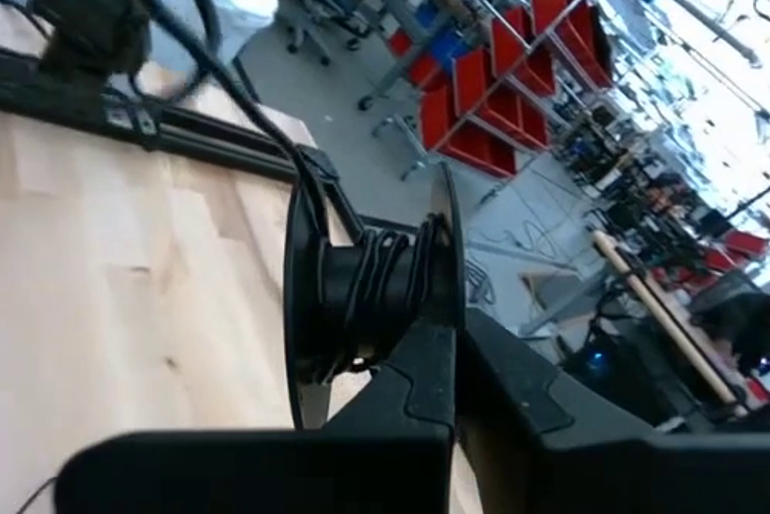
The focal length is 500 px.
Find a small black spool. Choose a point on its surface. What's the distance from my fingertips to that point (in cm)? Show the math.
Where the fingertips would meet: pixel (457, 324), depth ≈ 10.9 cm
Small black spool: pixel (381, 282), depth ≈ 12.1 cm
Ahead = object depth - fingertip depth = 12.1 - 10.9 = 1.2 cm
Right of the fingertips ≈ -1.7 cm
Down from the fingertips ≈ -0.8 cm
Distance = √(ahead² + right² + down²) = √(1.2² + (-1.7)² + (-0.8)²) = 2.2 cm
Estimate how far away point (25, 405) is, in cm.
31.4
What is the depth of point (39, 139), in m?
0.456
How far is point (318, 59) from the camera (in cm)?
361.1
